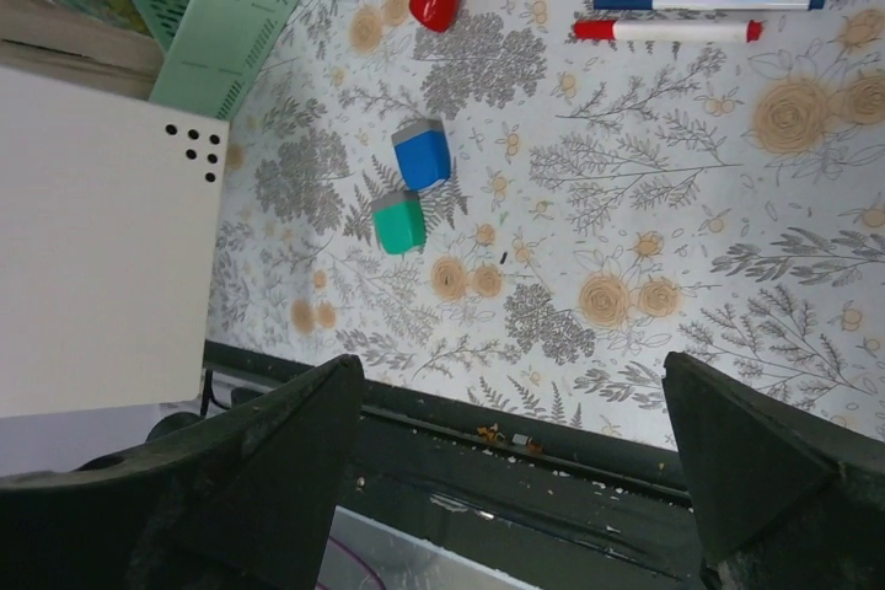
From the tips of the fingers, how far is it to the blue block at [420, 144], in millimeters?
336

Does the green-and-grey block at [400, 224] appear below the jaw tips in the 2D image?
no

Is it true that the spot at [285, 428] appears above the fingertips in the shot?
no

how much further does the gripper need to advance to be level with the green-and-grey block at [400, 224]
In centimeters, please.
27.0

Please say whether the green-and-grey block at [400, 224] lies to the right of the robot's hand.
no

